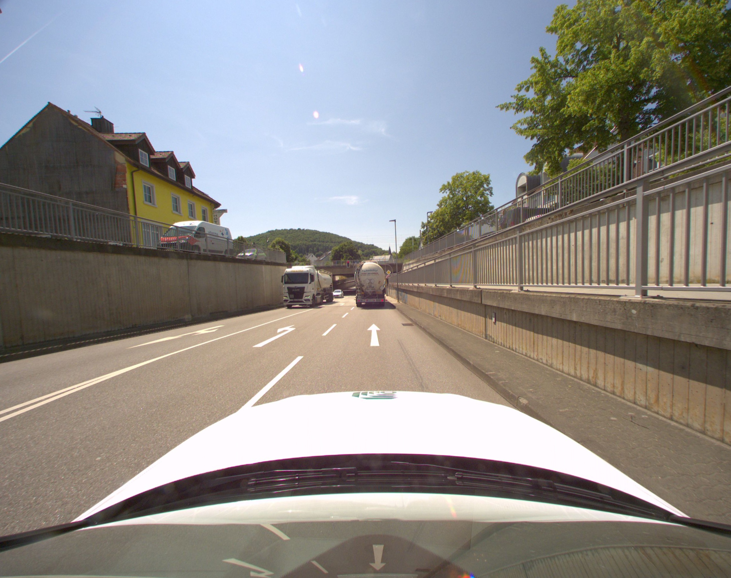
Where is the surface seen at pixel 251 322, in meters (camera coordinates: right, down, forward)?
(-5.97, 1.72, 13.73)

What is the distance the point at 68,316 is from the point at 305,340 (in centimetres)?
764

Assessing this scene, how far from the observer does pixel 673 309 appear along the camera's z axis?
8.30 feet

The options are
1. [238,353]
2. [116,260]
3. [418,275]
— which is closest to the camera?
[238,353]

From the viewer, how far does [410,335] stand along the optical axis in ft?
29.4

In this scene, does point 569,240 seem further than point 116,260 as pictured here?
No

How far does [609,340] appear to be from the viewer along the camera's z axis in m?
3.33

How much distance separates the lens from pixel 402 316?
15.0 meters

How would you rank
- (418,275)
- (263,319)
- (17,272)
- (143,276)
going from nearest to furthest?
(17,272)
(143,276)
(263,319)
(418,275)

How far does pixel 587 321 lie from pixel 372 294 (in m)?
18.9

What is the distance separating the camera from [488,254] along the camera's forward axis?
6.92 m

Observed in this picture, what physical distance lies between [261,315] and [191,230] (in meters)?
6.16

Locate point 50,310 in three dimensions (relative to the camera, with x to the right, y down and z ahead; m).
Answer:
(-9.63, 0.69, 8.23)

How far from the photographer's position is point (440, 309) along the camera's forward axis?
38.4 feet

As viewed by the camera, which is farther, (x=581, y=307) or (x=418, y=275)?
(x=418, y=275)

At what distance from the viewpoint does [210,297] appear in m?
16.4

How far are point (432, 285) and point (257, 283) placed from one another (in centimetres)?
1539

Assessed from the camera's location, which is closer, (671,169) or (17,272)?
(671,169)

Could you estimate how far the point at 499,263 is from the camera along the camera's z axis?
6.25m

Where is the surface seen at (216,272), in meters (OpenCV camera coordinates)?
(-9.67, -0.92, 17.12)

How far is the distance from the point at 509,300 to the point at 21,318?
12.6 meters

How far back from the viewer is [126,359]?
640 cm

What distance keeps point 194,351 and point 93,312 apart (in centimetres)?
572
